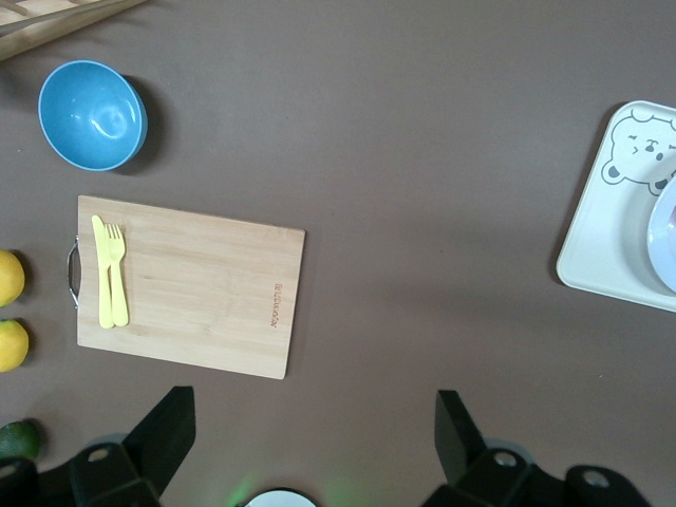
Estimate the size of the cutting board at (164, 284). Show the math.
Real size ≈ 32.6 cm
Edge pixels: (81, 271), (294, 305)
Apparent size = sqrt((294 - 81)^2 + (305 - 271)^2) = 216 px
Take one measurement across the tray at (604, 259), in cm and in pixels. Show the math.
Real size ≈ 26.3 cm
Edge pixels: (616, 112), (616, 297)
Apparent size = 297 - 112 = 185 px
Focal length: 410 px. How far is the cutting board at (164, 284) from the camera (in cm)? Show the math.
Depth = focal length * real size / apparent size = 410 * 32.6 / 216 = 61.9 cm
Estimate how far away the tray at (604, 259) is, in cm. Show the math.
Depth = focal length * real size / apparent size = 410 * 26.3 / 185 = 58.3 cm
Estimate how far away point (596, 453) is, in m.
0.661
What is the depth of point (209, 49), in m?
0.549
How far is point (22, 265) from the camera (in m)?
0.624
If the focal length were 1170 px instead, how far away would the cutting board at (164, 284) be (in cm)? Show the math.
Depth = focal length * real size / apparent size = 1170 * 32.6 / 216 = 176.6 cm
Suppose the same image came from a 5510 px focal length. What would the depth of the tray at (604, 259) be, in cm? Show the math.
Depth = focal length * real size / apparent size = 5510 * 26.3 / 185 = 783.3 cm
